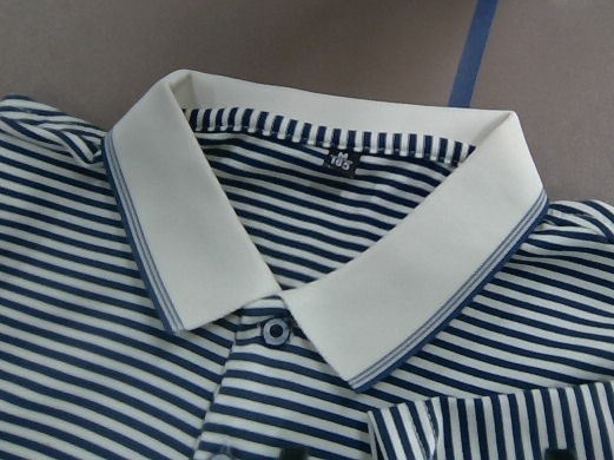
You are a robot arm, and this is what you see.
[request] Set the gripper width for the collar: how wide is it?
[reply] The collar: about 10.6 centimeters.
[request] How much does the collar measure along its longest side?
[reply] I make the collar about 16.0 centimeters.
